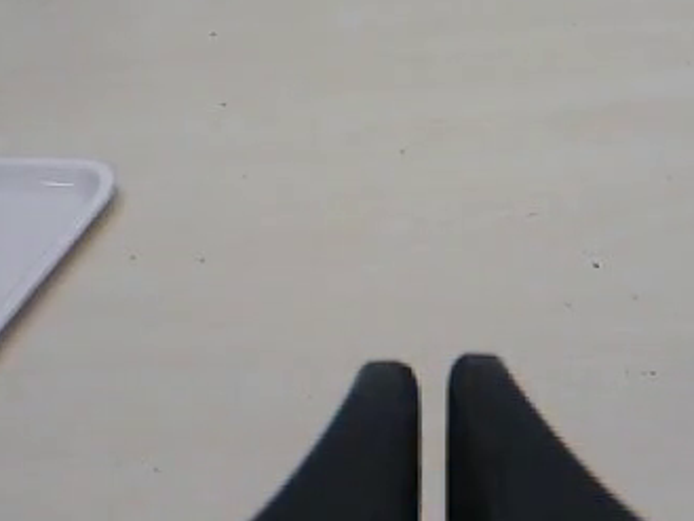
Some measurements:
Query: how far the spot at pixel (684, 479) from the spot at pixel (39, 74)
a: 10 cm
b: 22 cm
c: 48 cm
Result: c
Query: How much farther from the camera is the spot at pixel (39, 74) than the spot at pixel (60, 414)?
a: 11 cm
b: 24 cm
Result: b
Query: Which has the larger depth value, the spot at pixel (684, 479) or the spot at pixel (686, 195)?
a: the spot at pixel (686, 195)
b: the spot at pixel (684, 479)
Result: a
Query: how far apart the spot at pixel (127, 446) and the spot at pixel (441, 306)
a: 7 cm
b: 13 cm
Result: b
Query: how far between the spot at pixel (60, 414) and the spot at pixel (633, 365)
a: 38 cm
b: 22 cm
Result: b
